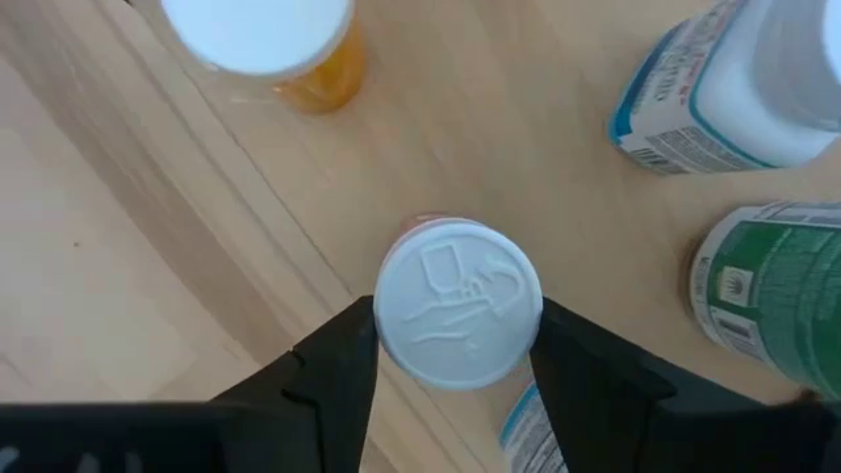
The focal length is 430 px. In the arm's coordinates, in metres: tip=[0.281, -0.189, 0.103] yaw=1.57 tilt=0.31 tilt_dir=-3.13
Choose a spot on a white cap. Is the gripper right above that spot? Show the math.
White cap: at (457, 322)
Where the gripper would land: (457, 311)
Error right in the image ≈ -0.001 m
Error up in the image ≈ 0.001 m
Image right, in the arm's axes = (cos(yaw), sin(yaw)) = (cos(1.57), sin(1.57)) = (0.001, 1.000)
Image up, in the arm's axes = (-sin(yaw), cos(yaw)) = (-1.000, 0.001)
Move = error right × image right + error up × image up = -0.001 × (0.001, 1.000) + 0.001 × (-1.000, 0.001) = (-0.001, -0.001) m
New position = tip + move = (0.281, -0.189) + (-0.001, -0.001) = (0.280, -0.190) m
Length of the move = √((-0.001)² + (-0.001)²) = 0.001 m
Lined up (within 0.02 m)? 0.001 < 0.02, so yes
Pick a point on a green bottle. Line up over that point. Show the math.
Green bottle: at (775, 296)
Where the gripper would land: (457, 311)
Error right in the image ≈ 0.099 m
Error up in the image ≈ 0.001 m
Image right, in the arm's axes = (cos(yaw), sin(yaw)) = (cos(1.57), sin(1.57)) = (0.001, 1.000)
Image up, in the arm's axes = (-sin(yaw), cos(yaw)) = (-1.000, 0.001)
Move = error right × image right + error up × image up = 0.099 × (0.001, 1.000) + 0.001 × (-1.000, 0.001) = (-0.001, 0.099) m
New position = tip + move = (0.281, -0.189) + (-0.001, 0.099) = (0.280, -0.090) m
Length of the move = √((-0.001)² + 0.099²) = 0.099 m
Lined up already (within 0.02 m)? 0.099 ≥ 0.02, so no
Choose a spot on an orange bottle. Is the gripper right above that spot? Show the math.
Orange bottle: at (277, 47)
Where the gripper would land: (457, 311)
Error right in the image ≈ -0.043 m
Error up in the image ≈ 0.065 m
Image right, in the arm's axes = (cos(yaw), sin(yaw)) = (cos(1.57), sin(1.57)) = (0.001, 1.000)
Image up, in the arm's axes = (-sin(yaw), cos(yaw)) = (-1.000, 0.001)
Move = error right × image right + error up × image up = -0.043 × (0.001, 1.000) + 0.065 × (-1.000, 0.001) = (-0.065, -0.043) m
New position = tip + move = (0.281, -0.189) + (-0.065, -0.043) = (0.216, -0.232) m
Length of the move = √((-0.065)² + (-0.043)²) = 0.078 m
Lined up (within 0.02 m)? 0.078 ≥ 0.02, so no
